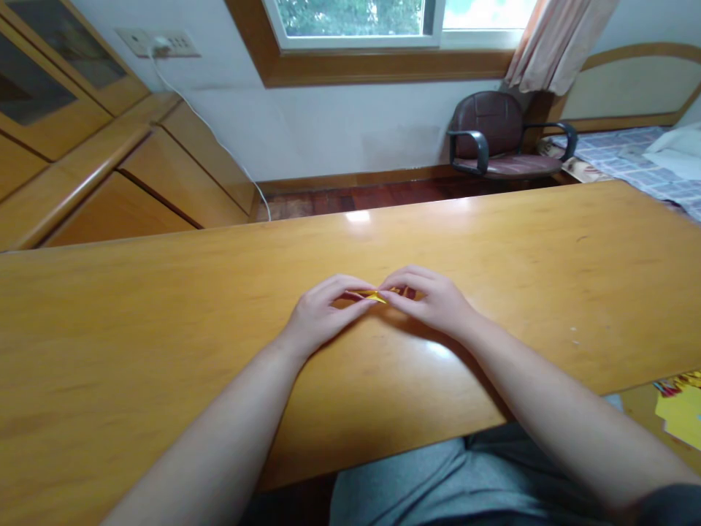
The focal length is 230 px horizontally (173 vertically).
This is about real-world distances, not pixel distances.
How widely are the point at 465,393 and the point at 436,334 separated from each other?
9.4cm

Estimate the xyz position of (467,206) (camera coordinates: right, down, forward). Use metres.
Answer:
(0.264, -0.171, 0.472)

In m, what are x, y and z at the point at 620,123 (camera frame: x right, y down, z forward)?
(1.787, -1.254, 1.156)

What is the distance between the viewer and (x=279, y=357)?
27.0 cm

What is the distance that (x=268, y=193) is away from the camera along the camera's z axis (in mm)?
1822

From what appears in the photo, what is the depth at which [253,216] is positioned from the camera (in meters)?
1.659

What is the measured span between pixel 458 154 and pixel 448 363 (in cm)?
151.8

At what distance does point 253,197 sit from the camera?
1648 mm

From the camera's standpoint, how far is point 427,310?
24.8 centimetres

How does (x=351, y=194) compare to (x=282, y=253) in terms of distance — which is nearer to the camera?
(x=282, y=253)

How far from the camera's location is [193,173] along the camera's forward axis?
3.785ft

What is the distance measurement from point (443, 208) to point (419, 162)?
136.4 centimetres

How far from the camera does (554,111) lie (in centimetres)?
107.5

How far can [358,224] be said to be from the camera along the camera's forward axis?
482 mm

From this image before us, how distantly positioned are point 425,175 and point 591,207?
1.404m

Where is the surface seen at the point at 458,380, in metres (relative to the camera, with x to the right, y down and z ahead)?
(0.134, 0.196, 0.263)

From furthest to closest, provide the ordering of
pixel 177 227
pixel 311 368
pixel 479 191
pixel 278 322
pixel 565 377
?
1. pixel 479 191
2. pixel 177 227
3. pixel 278 322
4. pixel 311 368
5. pixel 565 377

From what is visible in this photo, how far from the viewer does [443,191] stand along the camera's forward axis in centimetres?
163.7

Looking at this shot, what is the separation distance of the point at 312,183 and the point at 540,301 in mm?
1765

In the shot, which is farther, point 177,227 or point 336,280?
point 177,227

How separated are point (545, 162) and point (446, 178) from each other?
65.2 centimetres

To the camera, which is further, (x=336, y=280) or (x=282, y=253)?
(x=282, y=253)

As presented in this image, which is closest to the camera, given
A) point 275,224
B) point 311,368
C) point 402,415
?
point 402,415
